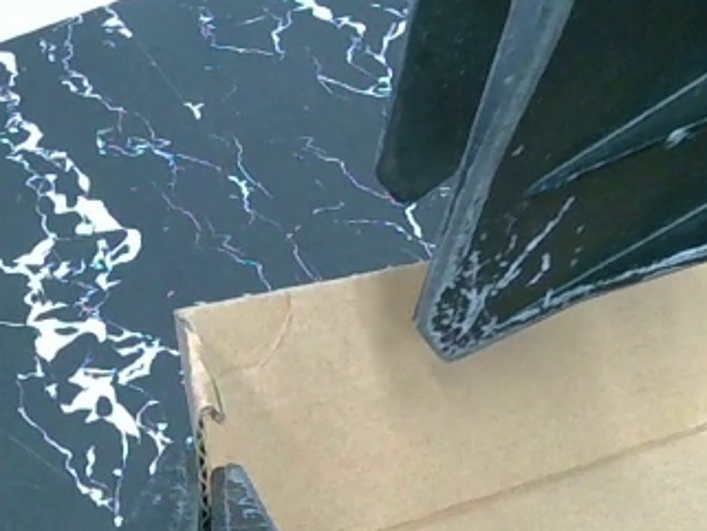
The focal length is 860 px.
From the viewpoint of this photo, the box at (x=617, y=479) is 22.3cm away.
The depth of point (x=355, y=20) is 47.2cm.
Of point (x=186, y=93) and point (x=276, y=201), nearest the camera position is point (x=276, y=201).
